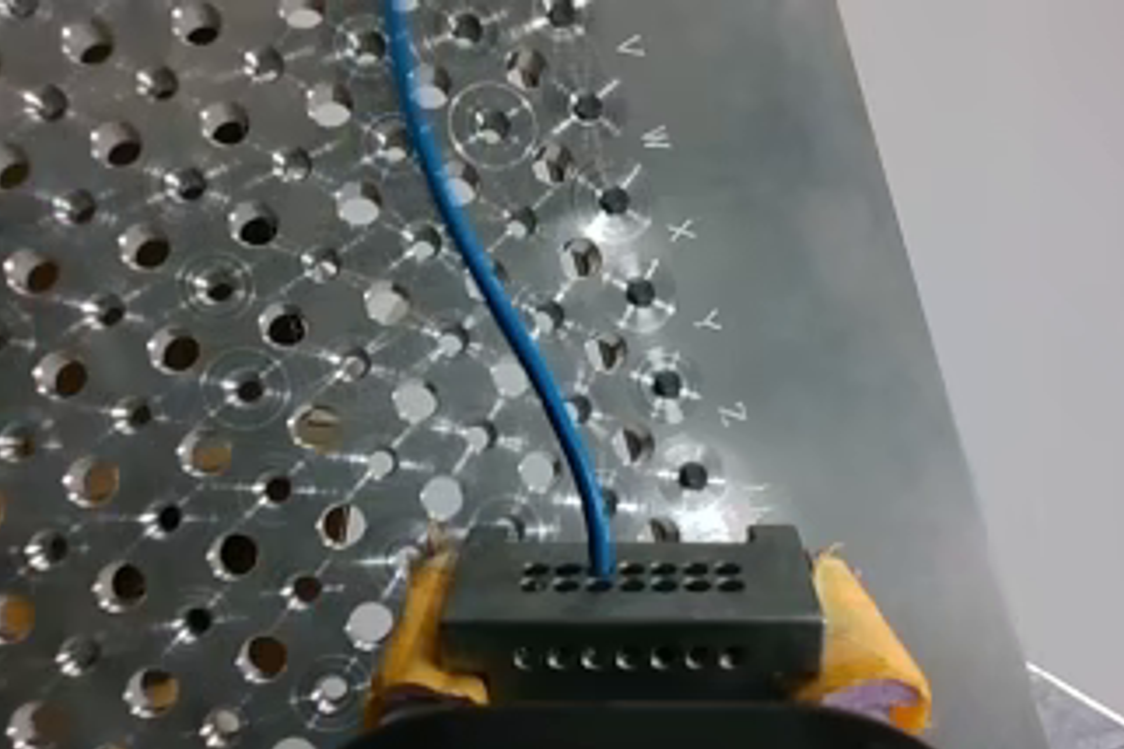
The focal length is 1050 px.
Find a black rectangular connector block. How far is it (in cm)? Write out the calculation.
Location: (698, 628)
Endpoints: (442, 616), (817, 611)
Size in pixels = √((817 - 442)² + (616 - 611)²) = 375 px
True size ≈ 3.9 cm
Distance from the camera = focal length · true size / size in pixels = 1050 · 3.9 / 375 = 10.9 cm
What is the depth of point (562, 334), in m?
0.214
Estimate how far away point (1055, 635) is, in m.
0.255
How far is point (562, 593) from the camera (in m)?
0.112
